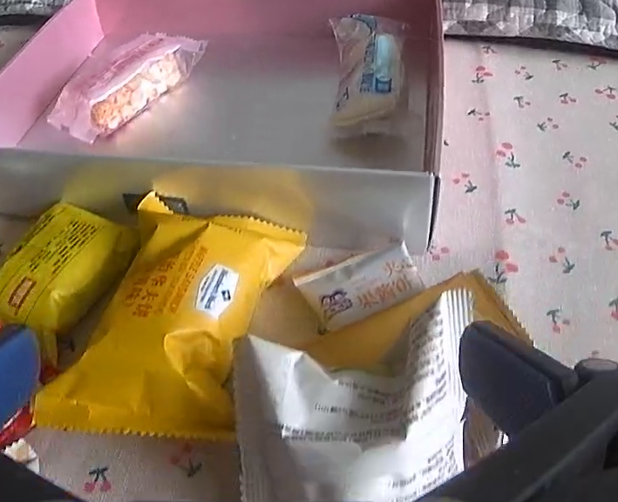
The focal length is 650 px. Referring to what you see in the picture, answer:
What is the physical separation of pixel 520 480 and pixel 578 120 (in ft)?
1.085

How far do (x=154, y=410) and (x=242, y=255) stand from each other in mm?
71

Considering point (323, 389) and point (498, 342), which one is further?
point (323, 389)

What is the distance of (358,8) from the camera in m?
0.409

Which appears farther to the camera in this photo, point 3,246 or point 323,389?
point 3,246

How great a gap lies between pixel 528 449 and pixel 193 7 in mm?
423

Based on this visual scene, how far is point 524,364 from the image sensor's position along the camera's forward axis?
0.107 meters

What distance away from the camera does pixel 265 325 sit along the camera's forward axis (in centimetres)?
26.9

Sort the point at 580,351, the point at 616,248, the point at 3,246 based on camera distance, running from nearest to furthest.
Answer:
the point at 580,351 < the point at 616,248 < the point at 3,246

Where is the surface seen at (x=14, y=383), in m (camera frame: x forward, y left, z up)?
(0.112, 0.055, -0.026)

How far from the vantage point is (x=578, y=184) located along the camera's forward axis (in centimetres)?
31.7

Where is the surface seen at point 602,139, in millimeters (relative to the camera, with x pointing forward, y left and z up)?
(339, -168, 59)

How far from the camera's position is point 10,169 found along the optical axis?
300mm

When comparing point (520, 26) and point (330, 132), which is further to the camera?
point (520, 26)

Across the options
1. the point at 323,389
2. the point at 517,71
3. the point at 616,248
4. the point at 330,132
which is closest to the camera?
the point at 323,389

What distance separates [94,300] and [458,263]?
0.530ft

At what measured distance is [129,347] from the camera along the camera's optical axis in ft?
0.698

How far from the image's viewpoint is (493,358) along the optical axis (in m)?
0.117

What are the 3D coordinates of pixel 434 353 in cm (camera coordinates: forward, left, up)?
(19.3, -3.8, -3.1)

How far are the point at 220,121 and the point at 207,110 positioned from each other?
0.050 ft

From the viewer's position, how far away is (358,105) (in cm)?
33.3

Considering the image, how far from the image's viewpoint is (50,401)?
0.698 feet

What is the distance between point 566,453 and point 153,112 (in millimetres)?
353
